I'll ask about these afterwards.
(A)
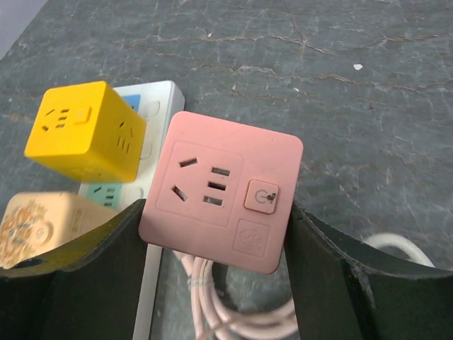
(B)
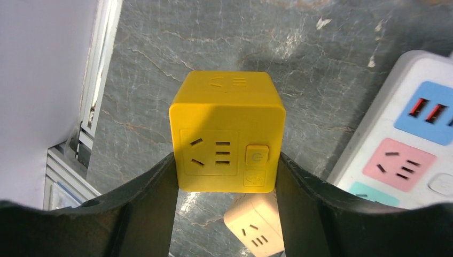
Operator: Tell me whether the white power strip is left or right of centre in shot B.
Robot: Right
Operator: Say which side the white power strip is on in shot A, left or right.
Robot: Left
